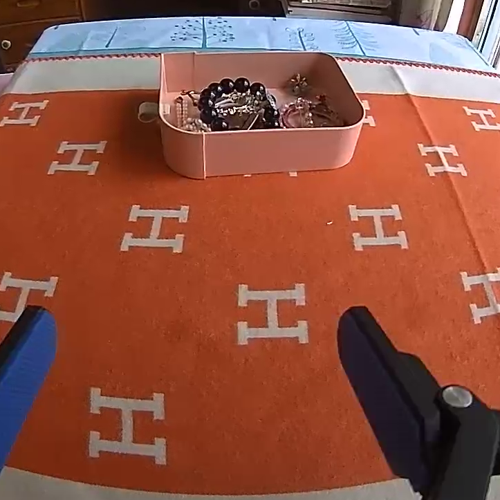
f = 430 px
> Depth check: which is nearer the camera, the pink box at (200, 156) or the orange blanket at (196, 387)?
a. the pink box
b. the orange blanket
b
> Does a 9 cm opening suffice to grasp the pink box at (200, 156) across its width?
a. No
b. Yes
a
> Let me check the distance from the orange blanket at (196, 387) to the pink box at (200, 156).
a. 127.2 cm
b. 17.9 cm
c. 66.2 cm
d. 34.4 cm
b
